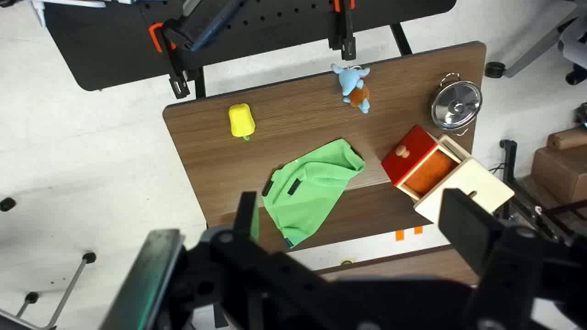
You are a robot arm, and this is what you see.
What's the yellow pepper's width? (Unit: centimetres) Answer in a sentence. It's about 4.7 centimeters across.
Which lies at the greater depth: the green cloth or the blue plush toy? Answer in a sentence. The green cloth is the more distant one.
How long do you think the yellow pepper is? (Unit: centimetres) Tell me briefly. 7.0 centimeters or so.
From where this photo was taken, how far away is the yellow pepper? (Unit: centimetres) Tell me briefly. About 64.4 centimeters from the camera.
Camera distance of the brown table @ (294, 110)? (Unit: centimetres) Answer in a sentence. I'd estimate 67.4 centimeters.
